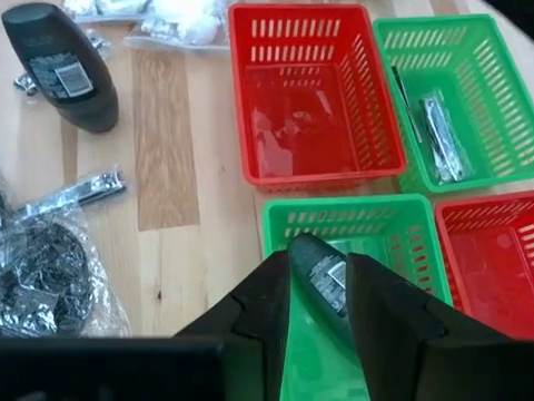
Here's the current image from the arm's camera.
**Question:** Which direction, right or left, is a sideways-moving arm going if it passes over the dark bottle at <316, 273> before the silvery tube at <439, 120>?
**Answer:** right

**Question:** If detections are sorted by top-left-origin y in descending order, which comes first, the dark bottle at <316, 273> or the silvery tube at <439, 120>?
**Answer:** the dark bottle

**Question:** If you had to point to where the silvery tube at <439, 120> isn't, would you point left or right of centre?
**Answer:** left

